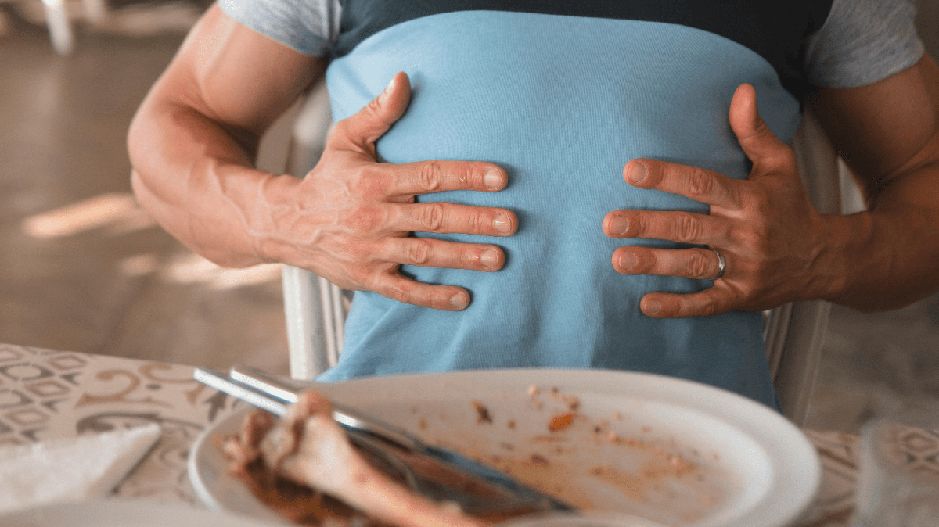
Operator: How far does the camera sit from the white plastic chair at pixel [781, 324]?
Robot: Maybe 829 mm.
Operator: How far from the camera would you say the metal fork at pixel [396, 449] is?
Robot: Roughly 508 mm from the viewpoint.
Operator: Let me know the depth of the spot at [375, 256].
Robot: 739 mm.
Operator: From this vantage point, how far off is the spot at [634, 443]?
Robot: Estimated at 546 mm.
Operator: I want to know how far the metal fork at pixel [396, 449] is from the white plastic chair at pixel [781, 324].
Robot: Roughly 428 mm.
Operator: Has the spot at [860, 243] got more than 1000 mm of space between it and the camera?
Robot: no
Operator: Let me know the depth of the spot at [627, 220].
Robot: About 684 mm.
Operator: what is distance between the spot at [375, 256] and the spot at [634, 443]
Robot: 264 mm or so.
